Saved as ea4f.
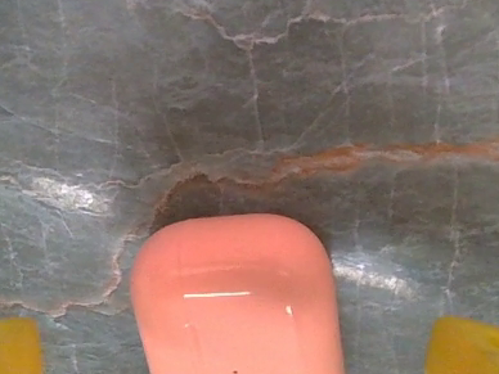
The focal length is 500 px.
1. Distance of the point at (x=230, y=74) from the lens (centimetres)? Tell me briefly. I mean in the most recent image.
Estimated at 10.8 cm.
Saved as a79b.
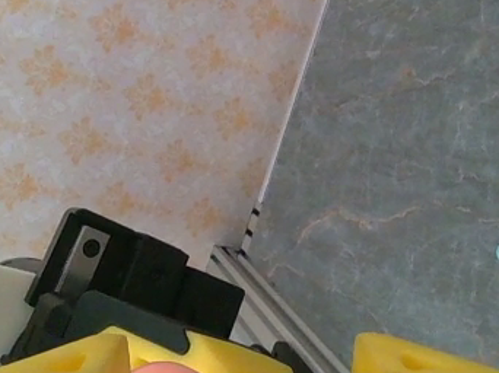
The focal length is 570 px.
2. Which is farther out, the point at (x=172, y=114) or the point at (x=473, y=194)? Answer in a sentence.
The point at (x=172, y=114) is the farther one.
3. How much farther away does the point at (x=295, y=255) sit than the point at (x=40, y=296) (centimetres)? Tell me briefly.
Around 47.2 cm deeper.
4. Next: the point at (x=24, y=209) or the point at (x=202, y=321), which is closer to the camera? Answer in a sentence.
The point at (x=202, y=321) is nearer the lens.
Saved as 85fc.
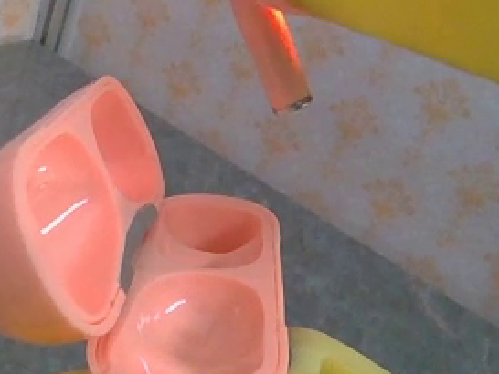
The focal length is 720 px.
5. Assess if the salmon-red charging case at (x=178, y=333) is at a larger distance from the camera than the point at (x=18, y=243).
yes
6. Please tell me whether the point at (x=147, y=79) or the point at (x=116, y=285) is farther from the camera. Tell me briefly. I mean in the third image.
The point at (x=147, y=79), by depth.
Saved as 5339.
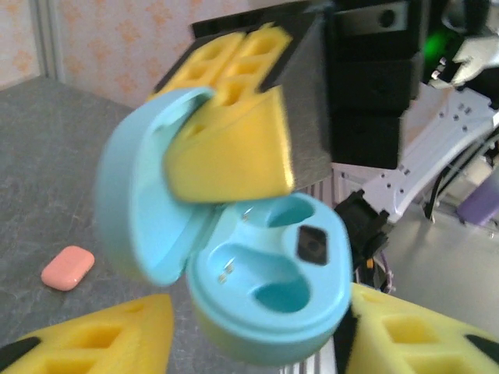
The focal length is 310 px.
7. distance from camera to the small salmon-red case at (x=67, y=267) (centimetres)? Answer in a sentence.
I'd estimate 39.0 cm.
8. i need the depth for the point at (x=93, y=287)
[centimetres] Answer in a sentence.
I'd estimate 39.9 cm.
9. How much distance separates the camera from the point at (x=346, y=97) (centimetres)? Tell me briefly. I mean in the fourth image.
About 12.5 cm.
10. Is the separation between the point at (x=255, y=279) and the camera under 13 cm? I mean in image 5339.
yes
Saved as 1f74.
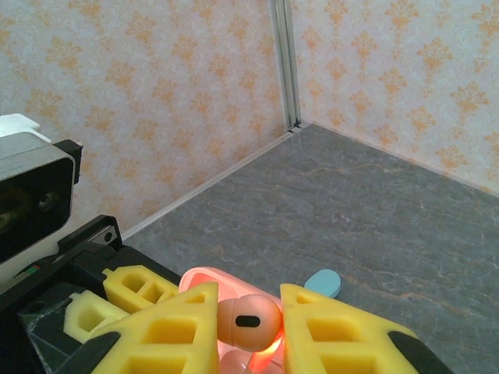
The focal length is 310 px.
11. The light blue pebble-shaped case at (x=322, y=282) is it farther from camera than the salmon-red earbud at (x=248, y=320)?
yes
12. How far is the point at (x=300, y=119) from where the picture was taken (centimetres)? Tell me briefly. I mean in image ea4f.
Around 10.9 cm.
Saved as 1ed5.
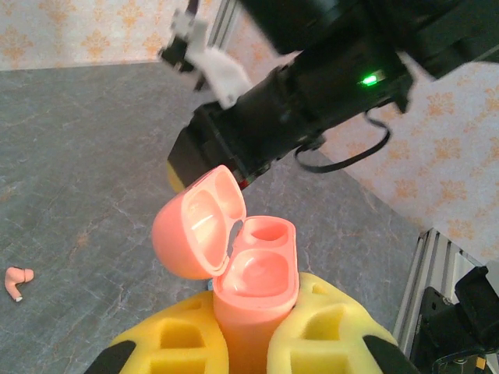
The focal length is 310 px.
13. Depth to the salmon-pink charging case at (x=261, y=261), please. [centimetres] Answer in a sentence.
The camera is 8.7 cm from the salmon-pink charging case at (x=261, y=261).
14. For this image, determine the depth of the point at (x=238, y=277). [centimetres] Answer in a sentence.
Its depth is about 8.0 cm.
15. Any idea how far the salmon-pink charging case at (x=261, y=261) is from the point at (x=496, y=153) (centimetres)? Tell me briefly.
Roughly 70.9 cm.
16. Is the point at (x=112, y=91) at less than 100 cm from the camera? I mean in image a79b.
yes
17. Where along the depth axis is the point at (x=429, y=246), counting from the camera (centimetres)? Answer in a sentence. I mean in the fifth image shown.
That's 49.4 cm.
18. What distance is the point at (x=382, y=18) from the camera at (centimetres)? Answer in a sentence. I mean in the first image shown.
The point at (x=382, y=18) sits about 10.0 cm away.
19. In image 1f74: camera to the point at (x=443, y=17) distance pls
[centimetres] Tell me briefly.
Somewhere near 48.4 cm.
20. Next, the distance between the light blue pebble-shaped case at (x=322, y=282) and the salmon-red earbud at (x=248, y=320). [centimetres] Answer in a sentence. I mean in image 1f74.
I'd say 40.1 cm.
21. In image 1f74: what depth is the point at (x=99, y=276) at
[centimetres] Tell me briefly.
Estimated at 14.5 cm.
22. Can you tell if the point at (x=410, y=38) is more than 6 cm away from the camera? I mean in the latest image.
yes
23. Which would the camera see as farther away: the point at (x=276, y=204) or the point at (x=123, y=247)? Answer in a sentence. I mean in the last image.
The point at (x=276, y=204) is farther.
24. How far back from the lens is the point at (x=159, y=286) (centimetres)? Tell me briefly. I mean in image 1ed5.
Estimated at 34.6 cm.
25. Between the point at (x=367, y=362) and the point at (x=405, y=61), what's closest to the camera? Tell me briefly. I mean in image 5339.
the point at (x=367, y=362)
